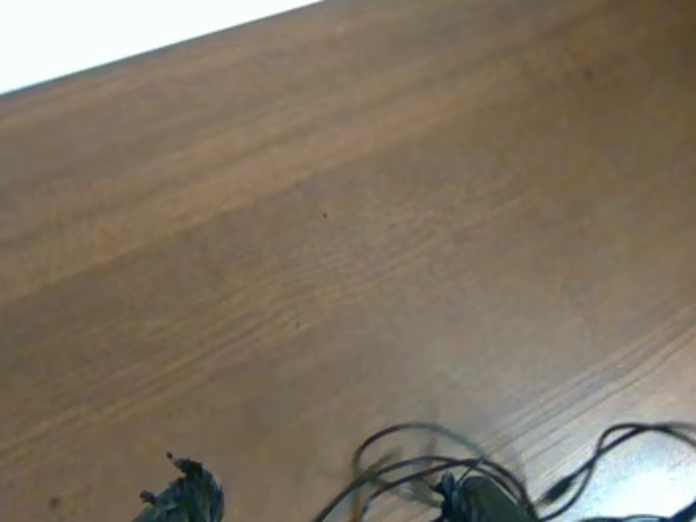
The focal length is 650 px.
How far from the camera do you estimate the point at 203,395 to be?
433 millimetres

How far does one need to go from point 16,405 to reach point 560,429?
38.6 centimetres

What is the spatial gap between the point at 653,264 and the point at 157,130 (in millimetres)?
442

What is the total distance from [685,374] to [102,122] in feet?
1.697

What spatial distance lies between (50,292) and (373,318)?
227 millimetres

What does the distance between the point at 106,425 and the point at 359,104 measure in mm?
326

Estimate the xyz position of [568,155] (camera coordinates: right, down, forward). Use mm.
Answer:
(204, -97, 597)

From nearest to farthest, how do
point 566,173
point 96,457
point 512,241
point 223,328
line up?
point 96,457 → point 223,328 → point 512,241 → point 566,173

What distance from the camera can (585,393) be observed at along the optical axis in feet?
1.679

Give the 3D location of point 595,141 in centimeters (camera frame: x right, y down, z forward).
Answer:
(23.5, -11.3, 61.2)

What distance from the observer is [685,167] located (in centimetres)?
63.3

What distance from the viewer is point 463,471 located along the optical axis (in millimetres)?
461

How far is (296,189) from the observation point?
0.509 metres

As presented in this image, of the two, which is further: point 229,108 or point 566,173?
point 566,173

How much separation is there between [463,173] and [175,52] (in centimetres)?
25.8

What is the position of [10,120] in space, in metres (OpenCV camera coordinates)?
(-0.245, -0.102, 0.469)

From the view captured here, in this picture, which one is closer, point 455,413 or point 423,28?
point 455,413

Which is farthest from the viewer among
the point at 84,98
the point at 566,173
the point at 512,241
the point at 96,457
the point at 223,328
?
the point at 566,173

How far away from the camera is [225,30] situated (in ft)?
1.795

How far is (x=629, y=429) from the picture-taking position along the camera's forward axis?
1.674 ft

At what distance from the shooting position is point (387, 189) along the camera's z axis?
532 millimetres

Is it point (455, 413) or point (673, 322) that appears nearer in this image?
point (455, 413)

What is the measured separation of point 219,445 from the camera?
0.424 m
